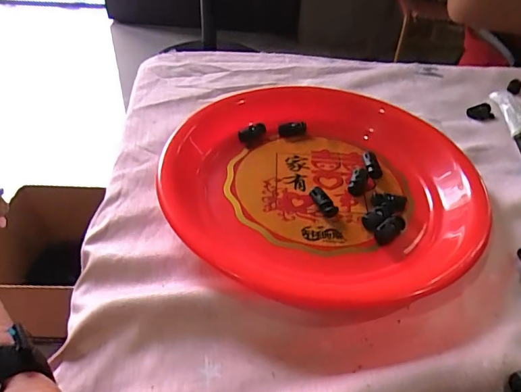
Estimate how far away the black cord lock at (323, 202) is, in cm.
35.1
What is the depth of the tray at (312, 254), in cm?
36.8
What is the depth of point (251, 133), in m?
0.419
